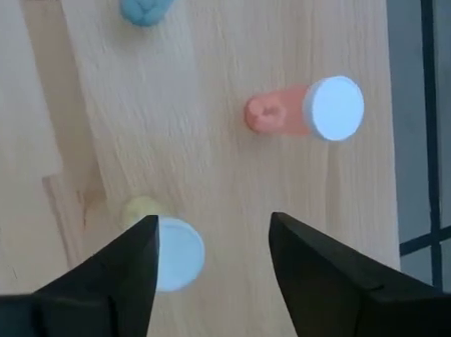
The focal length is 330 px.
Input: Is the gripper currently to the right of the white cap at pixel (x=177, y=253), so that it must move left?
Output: Yes
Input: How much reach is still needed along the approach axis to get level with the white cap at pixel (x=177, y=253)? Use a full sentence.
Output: Moving straight along its axis, the tool tip reaches the level of the white cap at pixel (x=177, y=253) after 6 mm.
